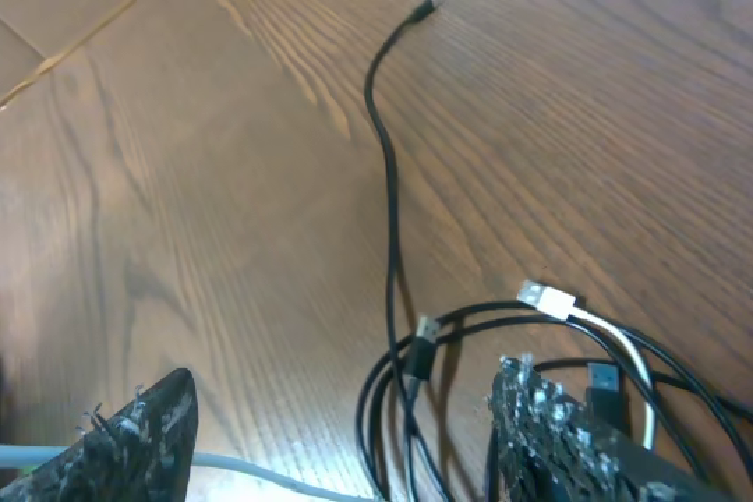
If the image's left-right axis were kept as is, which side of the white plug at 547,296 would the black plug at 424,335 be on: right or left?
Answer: Left.
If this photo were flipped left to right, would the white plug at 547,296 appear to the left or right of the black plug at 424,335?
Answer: Left.
